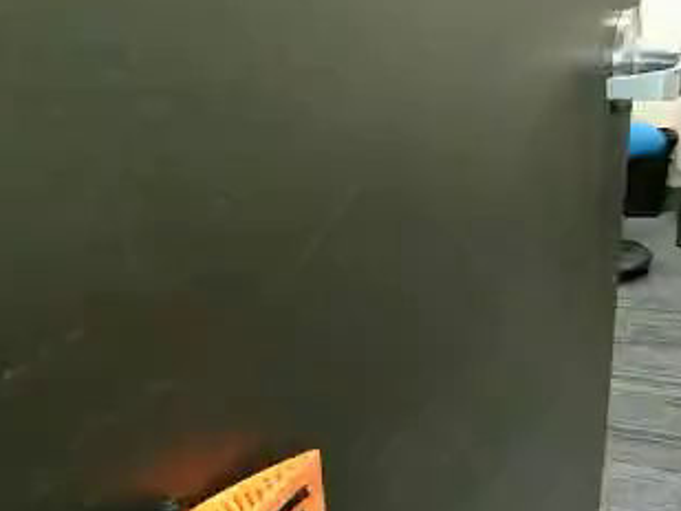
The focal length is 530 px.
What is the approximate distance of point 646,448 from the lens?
3.865ft

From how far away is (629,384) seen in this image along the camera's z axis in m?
1.418

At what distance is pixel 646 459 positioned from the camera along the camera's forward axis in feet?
3.777

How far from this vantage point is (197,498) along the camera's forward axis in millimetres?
178

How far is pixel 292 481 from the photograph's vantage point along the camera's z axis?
0.167 meters

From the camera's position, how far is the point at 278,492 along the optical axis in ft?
0.548

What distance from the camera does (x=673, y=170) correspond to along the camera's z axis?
2560 mm
